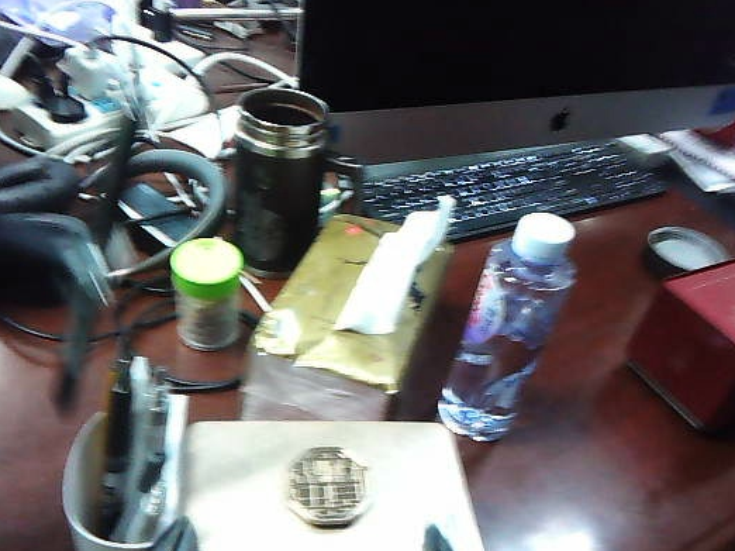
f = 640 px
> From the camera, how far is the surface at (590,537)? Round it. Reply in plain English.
44 centimetres.
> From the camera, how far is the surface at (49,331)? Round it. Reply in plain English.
51 centimetres.
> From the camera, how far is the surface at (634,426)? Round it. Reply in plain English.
52 centimetres.
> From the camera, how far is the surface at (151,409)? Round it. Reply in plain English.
33 centimetres.
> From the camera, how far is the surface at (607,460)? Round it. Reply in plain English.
49 centimetres.
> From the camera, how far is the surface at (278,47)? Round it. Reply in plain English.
106 centimetres.
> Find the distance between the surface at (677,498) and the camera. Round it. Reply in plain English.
About 47 centimetres.
